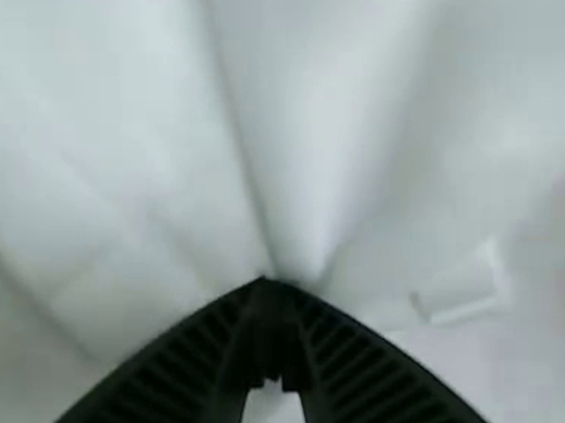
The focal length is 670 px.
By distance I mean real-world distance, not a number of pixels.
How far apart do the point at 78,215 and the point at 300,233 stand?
1.86 inches

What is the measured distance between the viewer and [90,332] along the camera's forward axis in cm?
14.8

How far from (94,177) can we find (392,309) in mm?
71

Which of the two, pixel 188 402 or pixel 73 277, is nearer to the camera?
pixel 188 402

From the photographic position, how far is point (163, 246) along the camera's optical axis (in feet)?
0.487

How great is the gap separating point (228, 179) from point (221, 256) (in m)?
0.017

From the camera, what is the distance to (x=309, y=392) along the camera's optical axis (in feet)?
0.367

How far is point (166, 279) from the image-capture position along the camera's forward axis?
14.9 centimetres

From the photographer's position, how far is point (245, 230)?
0.148 meters

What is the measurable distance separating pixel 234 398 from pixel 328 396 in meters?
0.019

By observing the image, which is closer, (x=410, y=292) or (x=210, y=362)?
(x=210, y=362)

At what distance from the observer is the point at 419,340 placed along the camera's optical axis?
14.8cm

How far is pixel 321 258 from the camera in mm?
149

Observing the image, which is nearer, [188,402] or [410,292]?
[188,402]

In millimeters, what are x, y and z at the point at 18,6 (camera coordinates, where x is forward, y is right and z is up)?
(139, -53, 42)

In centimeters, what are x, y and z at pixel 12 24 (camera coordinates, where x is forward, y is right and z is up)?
(13.9, -5.5, 3.8)

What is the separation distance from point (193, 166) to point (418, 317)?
60 mm

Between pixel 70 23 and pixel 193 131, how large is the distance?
3.3 centimetres

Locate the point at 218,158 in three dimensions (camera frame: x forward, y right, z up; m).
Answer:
(0.145, -0.014, 0.011)

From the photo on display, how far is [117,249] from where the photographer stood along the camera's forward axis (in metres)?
0.147

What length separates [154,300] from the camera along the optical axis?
0.489 feet
